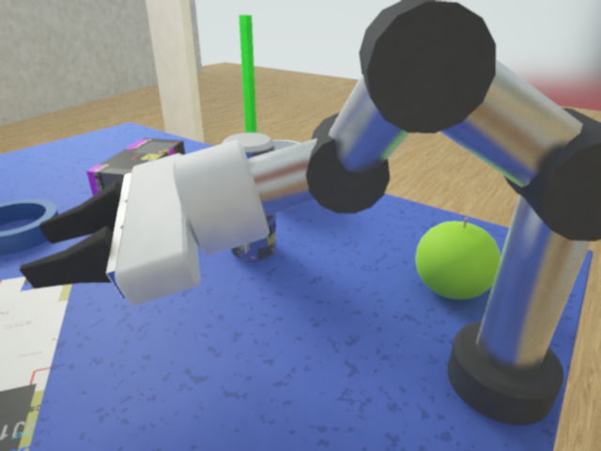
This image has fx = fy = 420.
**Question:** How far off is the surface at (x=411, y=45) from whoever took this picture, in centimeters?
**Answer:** Around 18.4cm

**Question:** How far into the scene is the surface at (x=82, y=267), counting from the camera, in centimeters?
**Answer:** Around 26.5cm

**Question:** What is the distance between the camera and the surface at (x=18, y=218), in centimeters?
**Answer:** Around 54.6cm

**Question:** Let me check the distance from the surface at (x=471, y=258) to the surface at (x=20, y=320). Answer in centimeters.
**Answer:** Around 41.3cm

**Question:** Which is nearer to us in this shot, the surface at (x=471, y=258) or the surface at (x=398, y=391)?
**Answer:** The surface at (x=398, y=391)

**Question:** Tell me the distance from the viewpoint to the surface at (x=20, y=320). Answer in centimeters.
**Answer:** Around 38.3cm

